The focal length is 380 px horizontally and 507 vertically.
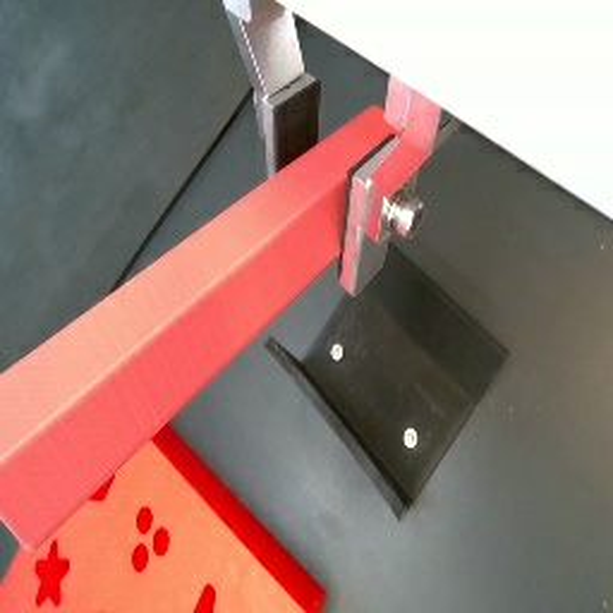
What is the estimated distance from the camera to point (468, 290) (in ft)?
0.975

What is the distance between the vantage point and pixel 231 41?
15.53 inches

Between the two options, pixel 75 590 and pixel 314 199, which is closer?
pixel 314 199

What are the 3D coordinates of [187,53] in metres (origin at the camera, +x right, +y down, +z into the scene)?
(-0.115, -0.198, 0.385)

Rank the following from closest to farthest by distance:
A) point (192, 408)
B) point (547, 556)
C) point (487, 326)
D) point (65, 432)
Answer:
point (65, 432) → point (547, 556) → point (487, 326) → point (192, 408)

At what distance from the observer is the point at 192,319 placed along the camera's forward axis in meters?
0.105

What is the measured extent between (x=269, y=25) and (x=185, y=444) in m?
0.289

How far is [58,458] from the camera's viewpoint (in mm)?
90

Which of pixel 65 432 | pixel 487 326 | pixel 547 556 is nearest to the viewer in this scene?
pixel 65 432

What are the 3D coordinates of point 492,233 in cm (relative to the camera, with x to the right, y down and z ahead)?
(15.6, -4.6, 30.1)

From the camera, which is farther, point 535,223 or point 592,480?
point 535,223

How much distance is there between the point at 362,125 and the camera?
0.494 ft

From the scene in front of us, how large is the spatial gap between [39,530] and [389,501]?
0.584 ft

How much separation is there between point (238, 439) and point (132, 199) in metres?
0.224

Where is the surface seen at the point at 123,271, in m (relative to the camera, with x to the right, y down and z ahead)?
(-0.195, -0.031, 0.413)

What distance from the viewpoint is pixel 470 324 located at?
0.256 m

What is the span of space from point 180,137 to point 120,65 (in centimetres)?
7.4

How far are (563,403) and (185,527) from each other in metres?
0.279

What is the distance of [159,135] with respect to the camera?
1.289ft

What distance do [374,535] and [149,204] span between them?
0.329 m

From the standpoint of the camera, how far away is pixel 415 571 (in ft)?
0.872

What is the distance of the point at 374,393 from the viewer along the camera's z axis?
29.5cm

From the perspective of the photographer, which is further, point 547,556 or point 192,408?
point 192,408
